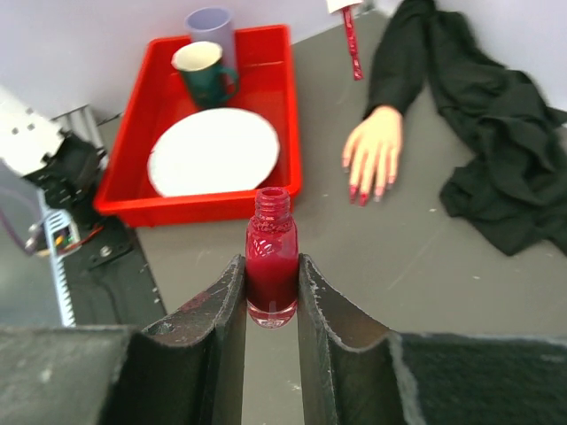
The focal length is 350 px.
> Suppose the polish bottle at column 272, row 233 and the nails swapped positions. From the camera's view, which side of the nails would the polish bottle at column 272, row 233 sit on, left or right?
right
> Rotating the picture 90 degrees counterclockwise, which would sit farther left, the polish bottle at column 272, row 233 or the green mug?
the green mug
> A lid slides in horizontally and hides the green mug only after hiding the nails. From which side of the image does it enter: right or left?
right
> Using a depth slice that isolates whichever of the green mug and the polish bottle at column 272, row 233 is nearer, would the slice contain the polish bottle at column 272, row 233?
yes
